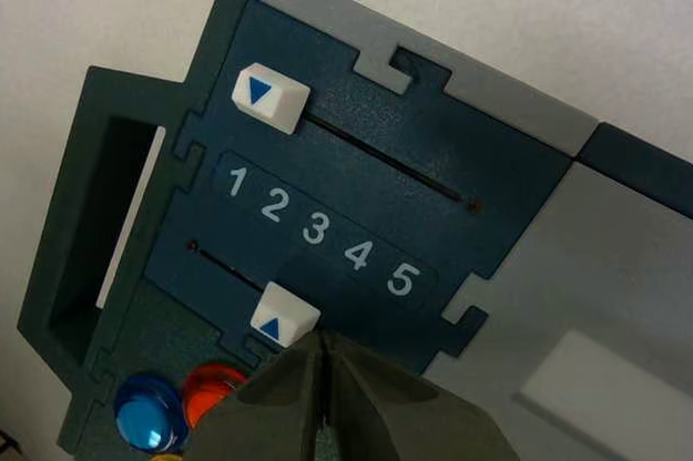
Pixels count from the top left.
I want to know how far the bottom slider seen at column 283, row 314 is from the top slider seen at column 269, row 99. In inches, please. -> It comes to 2.5 inches.
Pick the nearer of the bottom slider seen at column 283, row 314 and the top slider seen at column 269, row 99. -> The top slider, it seems.
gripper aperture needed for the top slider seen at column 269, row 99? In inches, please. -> roughly 0.7 inches
